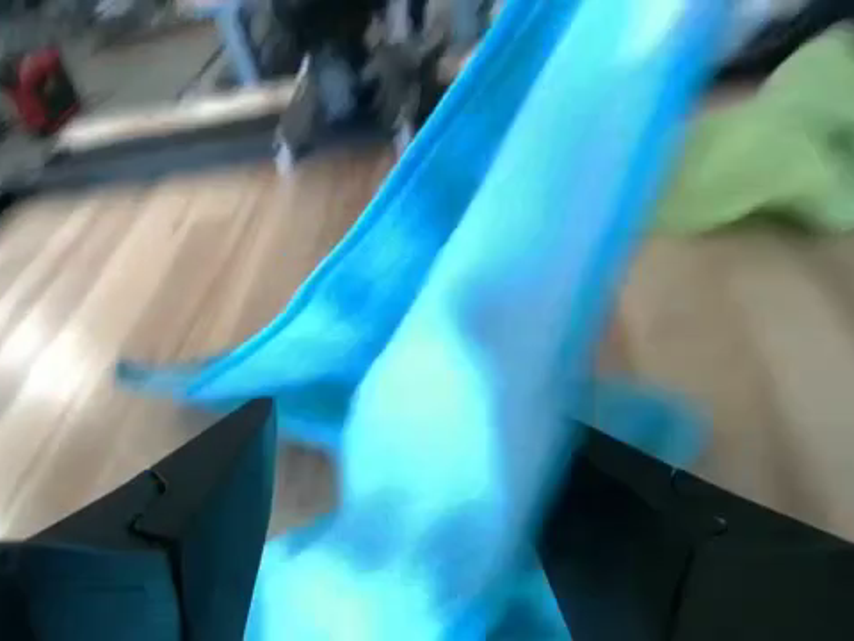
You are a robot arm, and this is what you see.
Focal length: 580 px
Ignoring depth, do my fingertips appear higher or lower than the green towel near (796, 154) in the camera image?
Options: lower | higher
lower
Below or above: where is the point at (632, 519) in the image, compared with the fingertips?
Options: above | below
below
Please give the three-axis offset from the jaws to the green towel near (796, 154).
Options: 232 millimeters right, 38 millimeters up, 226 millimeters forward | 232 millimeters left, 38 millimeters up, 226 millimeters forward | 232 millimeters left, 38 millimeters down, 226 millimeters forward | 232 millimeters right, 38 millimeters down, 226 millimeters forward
232 millimeters right, 38 millimeters up, 226 millimeters forward
